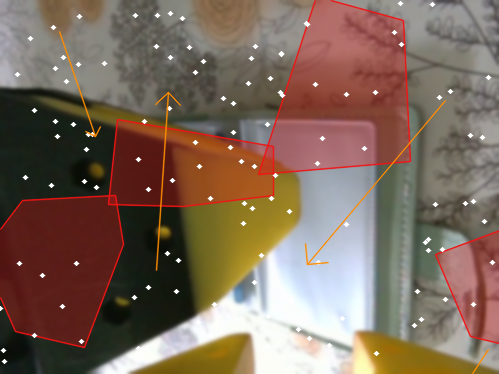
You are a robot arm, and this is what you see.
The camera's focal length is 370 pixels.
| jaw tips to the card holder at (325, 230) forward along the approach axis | 61mm. |
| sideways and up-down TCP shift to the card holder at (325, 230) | Right by 10mm, then up by 2mm. |
